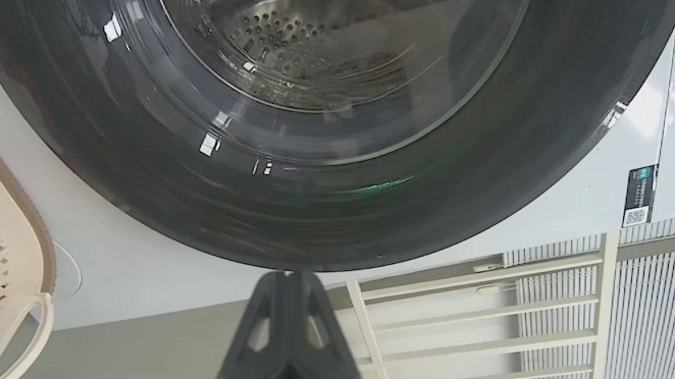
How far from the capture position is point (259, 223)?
1.533ft

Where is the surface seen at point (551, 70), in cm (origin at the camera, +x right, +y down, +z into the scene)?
(15.9, -8.7, 39.6)

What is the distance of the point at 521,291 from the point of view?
1.723 meters

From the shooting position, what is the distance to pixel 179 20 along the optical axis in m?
0.409

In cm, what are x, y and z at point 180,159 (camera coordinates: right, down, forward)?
(-14.0, -2.7, 44.0)

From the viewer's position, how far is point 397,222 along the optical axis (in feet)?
1.515

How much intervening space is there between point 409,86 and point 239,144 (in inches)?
6.28

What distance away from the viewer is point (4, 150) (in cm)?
44.4

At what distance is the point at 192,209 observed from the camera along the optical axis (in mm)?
442

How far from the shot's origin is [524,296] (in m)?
1.731

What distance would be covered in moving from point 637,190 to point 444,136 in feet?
0.537

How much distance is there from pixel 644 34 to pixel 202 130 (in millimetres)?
338

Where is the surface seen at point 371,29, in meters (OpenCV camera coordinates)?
(0.028, -0.131, 0.428)

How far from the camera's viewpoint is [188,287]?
0.498 m

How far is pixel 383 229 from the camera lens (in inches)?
18.26

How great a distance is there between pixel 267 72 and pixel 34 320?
369 mm

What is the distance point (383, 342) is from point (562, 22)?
159.1 cm

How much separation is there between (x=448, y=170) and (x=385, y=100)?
0.082 meters
